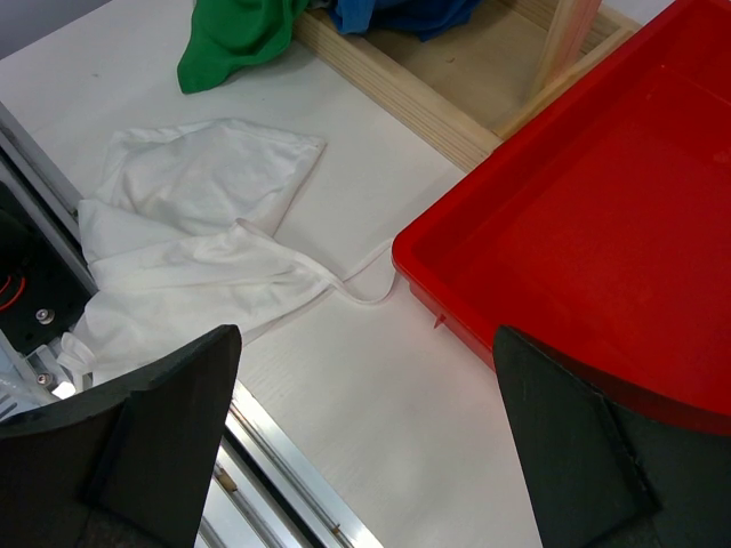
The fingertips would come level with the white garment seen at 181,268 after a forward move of 0.170 m.
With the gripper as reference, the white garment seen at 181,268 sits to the left.
